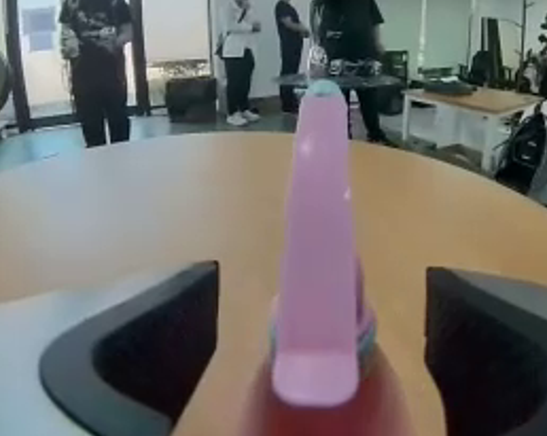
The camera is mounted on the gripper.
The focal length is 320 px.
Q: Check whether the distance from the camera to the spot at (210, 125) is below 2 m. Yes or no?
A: No.
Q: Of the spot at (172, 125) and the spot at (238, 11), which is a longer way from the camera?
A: The spot at (172, 125).
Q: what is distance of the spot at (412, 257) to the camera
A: About 0.33 m.
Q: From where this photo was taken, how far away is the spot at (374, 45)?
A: About 1.96 m.
